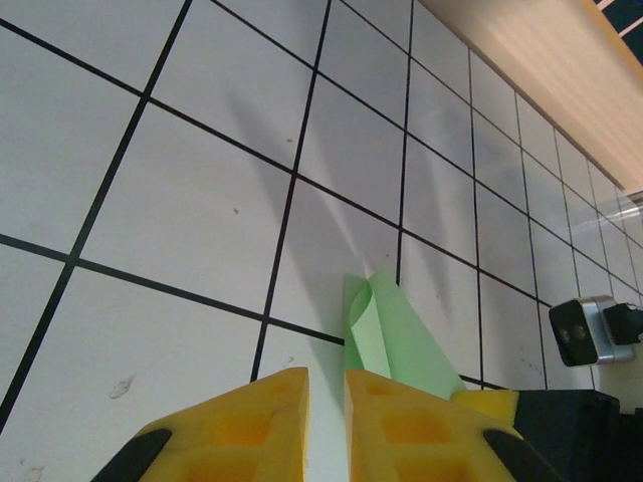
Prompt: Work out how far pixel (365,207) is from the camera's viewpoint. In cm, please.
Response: 29.7 cm

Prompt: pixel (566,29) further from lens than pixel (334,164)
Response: yes

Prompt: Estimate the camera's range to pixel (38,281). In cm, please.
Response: 16.7 cm

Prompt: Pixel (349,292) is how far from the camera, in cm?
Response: 26.5 cm

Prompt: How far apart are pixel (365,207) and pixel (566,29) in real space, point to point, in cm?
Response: 41.1 cm

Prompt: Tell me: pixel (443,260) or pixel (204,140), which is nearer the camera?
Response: pixel (204,140)

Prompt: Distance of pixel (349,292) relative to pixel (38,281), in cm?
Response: 17.1 cm

